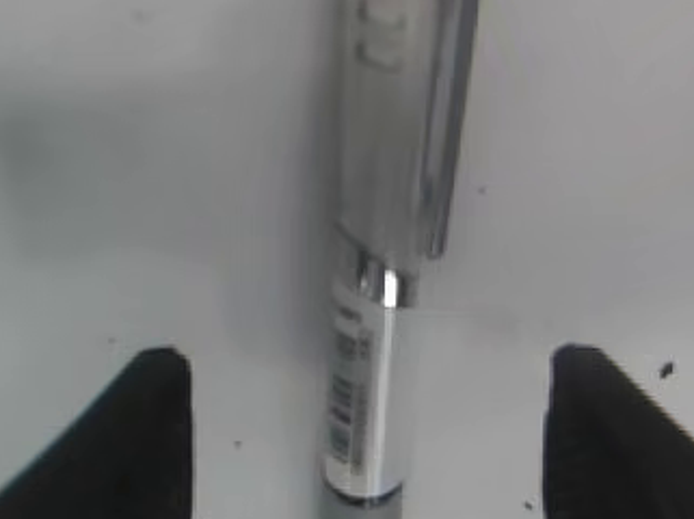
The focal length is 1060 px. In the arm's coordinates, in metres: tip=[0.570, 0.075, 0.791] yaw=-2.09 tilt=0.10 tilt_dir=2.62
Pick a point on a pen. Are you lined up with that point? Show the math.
Pen: at (409, 7)
Going straight down, the gripper lands at: (369, 332)
Error right in the picture ≈ 0.003 m
Error up in the picture ≈ 0.042 m
Picture right, in the arm's axes = (cos(yaw), sin(yaw)) = (cos(-2.09), sin(-2.09)) = (-0.496, -0.868)
Picture up, in the arm's axes = (-sin(yaw), cos(yaw)) = (0.868, -0.496)
Move = error right × picture right + error up × picture up = 0.003 × (-0.496, -0.868) + 0.042 × (0.868, -0.496) = (0.035, -0.023) m
Goal = tip + move = (0.570, 0.075) + (0.035, -0.023) = (0.605, 0.052) m
Distance to move = √(0.035² + (-0.023)²) = 0.042 m
Lined up (within 0.02 m)? 0.042 ≥ 0.02, so no
